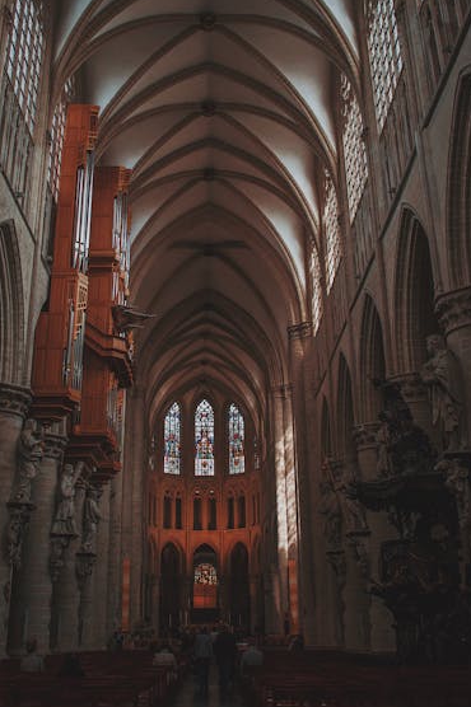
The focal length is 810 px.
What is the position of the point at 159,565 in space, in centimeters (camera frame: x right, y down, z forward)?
(-580, 1614, 6275)

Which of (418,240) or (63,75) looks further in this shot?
(63,75)

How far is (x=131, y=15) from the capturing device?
24182 mm

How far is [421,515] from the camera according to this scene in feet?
52.0

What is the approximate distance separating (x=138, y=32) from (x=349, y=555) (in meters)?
18.1

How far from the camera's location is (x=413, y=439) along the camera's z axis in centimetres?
1572

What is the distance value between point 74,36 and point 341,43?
761 cm

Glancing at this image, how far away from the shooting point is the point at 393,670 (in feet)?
39.3

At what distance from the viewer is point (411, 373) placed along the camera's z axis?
1822 centimetres

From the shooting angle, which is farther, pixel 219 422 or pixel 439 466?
pixel 219 422

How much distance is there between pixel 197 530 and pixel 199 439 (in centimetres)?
720

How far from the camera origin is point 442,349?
14.3m

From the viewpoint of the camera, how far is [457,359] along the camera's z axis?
1389 cm

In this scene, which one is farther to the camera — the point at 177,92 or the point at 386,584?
the point at 177,92

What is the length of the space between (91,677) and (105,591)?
20799 millimetres

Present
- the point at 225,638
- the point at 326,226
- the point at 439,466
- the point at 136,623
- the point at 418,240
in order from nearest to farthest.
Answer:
the point at 439,466 → the point at 418,240 → the point at 225,638 → the point at 326,226 → the point at 136,623

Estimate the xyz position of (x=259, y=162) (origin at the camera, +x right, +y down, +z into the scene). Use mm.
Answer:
(951, -7715, 32367)

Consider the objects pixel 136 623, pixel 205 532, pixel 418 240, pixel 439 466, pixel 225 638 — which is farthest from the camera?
pixel 205 532

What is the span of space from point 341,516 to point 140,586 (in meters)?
19.9

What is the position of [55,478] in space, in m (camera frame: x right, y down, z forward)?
(-4.91, 3.41, 22.18)

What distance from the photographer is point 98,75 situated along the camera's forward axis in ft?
88.1

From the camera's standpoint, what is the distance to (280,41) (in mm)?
26171

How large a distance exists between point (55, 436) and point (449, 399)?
12.2 metres
